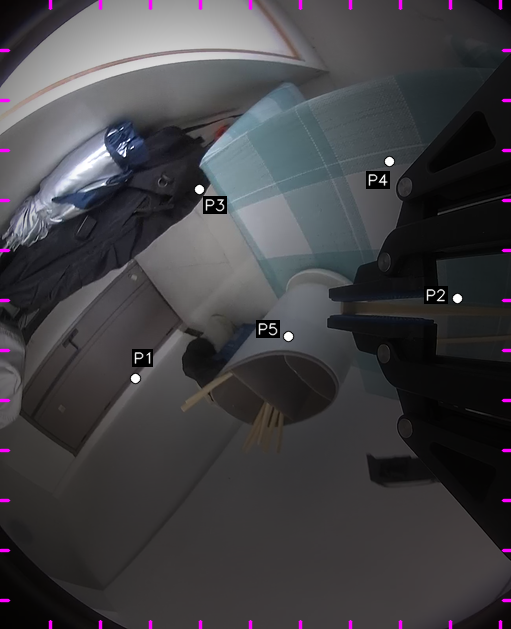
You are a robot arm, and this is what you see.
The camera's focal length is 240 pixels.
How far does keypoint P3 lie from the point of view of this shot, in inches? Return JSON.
{"estimate_in": 15.0}
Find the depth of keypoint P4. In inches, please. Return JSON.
{"estimate_in": 5.5}
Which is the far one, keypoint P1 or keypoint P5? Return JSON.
{"estimate": "keypoint P1"}
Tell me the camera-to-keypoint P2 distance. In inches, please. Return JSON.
{"estimate_in": 7.2}
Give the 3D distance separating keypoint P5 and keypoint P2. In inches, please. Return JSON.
{"estimate_in": 6.6}
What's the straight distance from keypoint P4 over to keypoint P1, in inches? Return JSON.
{"estimate_in": 102.7}
